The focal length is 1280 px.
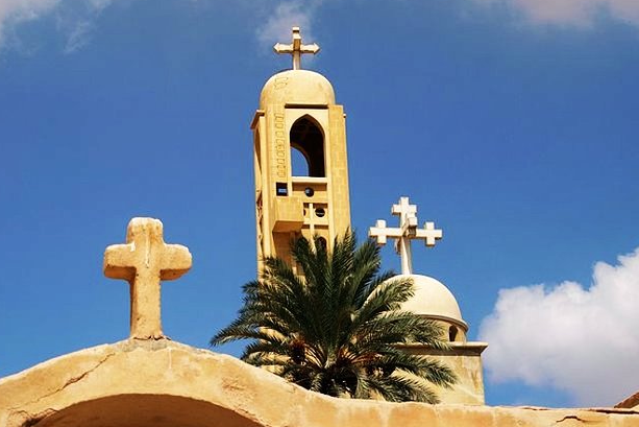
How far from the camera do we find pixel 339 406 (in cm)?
665

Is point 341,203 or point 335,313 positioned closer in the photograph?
point 335,313

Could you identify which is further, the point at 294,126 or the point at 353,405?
the point at 294,126

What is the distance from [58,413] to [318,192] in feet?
84.8

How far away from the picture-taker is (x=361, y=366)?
20.1 metres

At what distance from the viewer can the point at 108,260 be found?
6.61 m

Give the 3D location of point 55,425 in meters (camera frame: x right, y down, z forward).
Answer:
(-1.39, 1.12, 6.74)

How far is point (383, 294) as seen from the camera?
67.3 ft

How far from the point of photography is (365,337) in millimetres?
20228

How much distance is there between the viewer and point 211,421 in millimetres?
6935

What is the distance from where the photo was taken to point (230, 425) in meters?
6.86

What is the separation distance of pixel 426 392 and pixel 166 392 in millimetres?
14499

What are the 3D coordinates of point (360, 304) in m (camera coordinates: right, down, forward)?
(0.65, 1.45, 20.51)

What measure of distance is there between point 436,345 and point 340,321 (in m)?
2.32

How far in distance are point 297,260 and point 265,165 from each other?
10202mm

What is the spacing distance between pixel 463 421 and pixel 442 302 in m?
19.6

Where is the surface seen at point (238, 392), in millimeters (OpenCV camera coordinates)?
(-414, 909, 6521)

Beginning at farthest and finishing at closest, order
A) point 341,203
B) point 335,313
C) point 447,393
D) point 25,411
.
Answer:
1. point 341,203
2. point 447,393
3. point 335,313
4. point 25,411

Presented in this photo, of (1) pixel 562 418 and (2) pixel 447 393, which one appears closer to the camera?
(1) pixel 562 418

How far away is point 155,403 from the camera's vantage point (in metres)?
6.67

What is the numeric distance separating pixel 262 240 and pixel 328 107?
3843 mm

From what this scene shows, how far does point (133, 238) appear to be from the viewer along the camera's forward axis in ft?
22.0

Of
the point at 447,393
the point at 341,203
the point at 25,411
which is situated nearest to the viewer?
the point at 25,411
